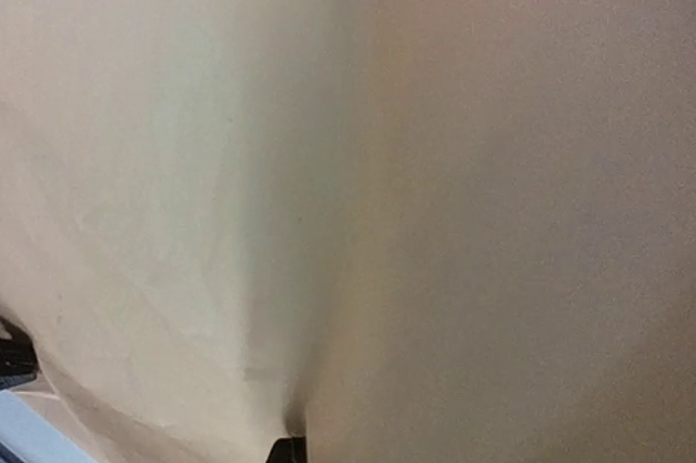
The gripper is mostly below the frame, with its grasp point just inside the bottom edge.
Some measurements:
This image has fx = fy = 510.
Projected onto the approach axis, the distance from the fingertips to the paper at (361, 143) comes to 6.8 cm.
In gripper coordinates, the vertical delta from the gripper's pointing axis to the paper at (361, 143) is 4.1 cm up.
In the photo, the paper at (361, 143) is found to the right of the gripper.
